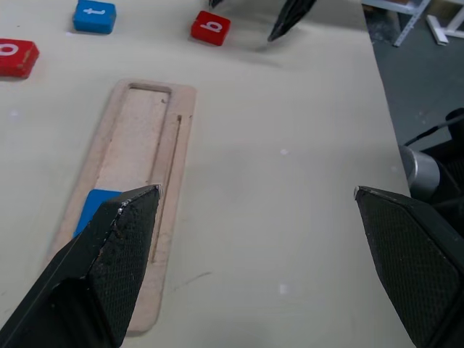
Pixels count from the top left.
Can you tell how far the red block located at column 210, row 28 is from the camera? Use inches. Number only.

10.0

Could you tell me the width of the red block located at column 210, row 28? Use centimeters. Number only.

3.0

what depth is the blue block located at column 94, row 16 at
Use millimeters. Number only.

241

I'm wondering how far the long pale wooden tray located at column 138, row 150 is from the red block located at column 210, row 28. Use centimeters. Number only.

13.8

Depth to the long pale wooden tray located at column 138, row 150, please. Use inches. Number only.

7.4

